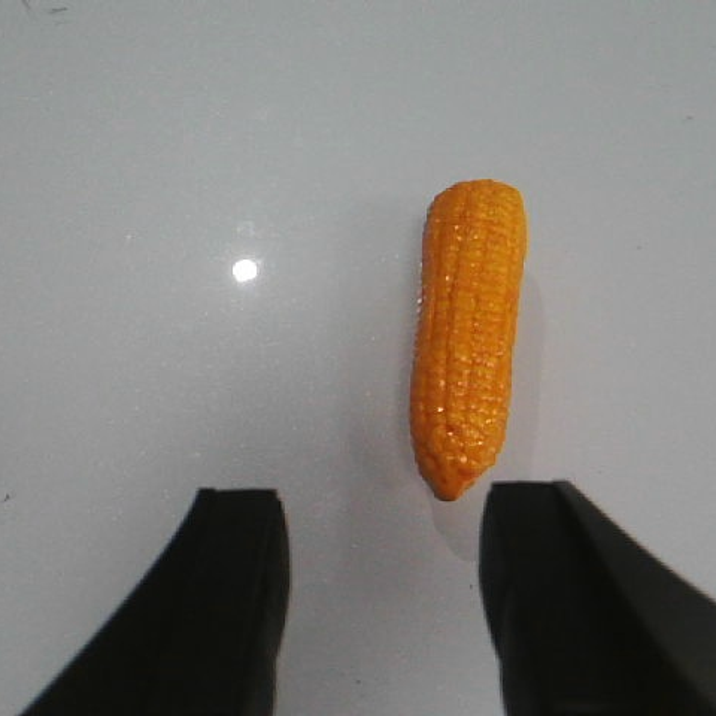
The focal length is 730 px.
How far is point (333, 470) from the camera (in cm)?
30.3
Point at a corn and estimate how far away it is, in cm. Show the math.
Position in the image: (475, 230)
Edge pixels: (453, 499), (480, 181)
Size in the image = sqrt((480 - 453)^2 + (499 - 181)^2) = 319 px
Actual size: about 13.2 cm
Distance = focal length * actual size / size in the image = 730 * 13.2 / 319 = 30.2 cm
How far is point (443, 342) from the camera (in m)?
0.28
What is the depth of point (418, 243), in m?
0.35
